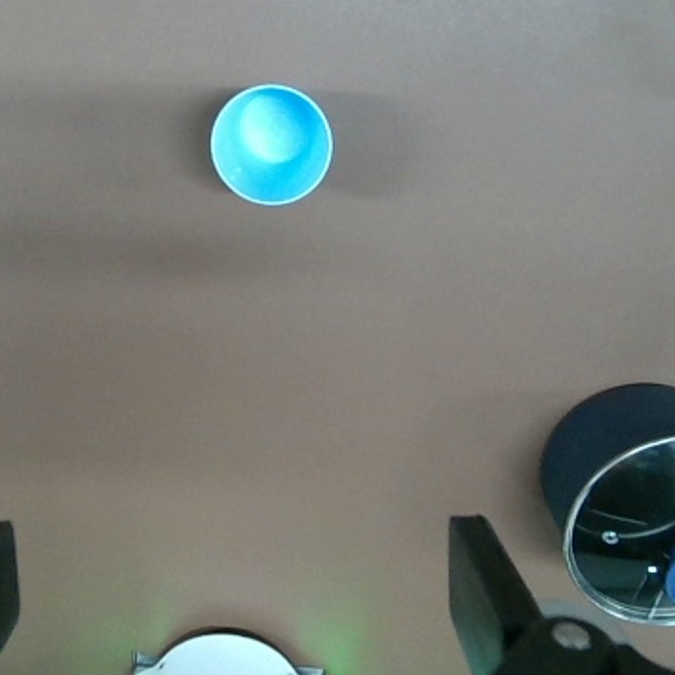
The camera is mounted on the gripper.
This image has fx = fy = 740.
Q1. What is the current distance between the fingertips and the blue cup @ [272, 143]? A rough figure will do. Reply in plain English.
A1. The distance from the fingertips to the blue cup @ [272, 143] is 39 cm.

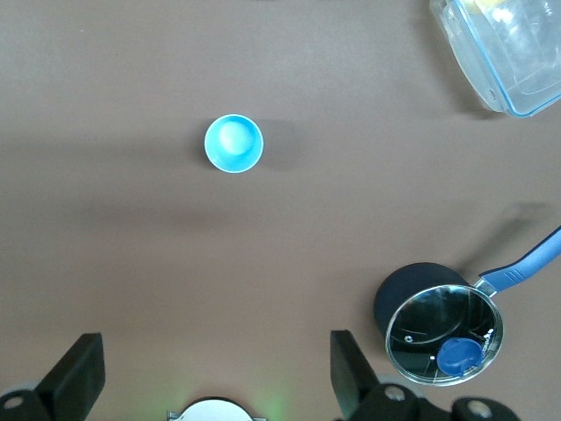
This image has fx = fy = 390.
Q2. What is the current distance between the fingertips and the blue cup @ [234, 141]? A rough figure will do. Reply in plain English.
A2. The distance from the fingertips to the blue cup @ [234, 141] is 42 cm.

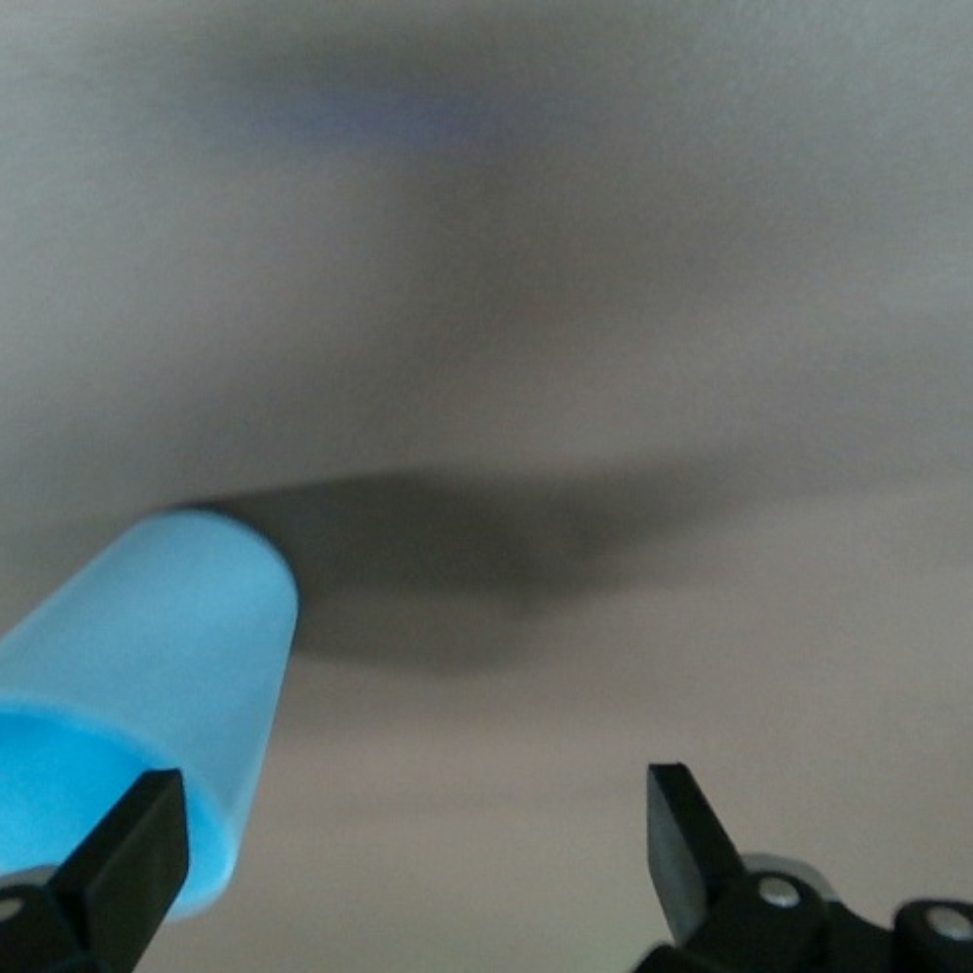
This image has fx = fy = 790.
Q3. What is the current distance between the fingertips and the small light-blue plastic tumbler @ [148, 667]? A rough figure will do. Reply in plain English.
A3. The distance from the fingertips to the small light-blue plastic tumbler @ [148, 667] is 7 cm.

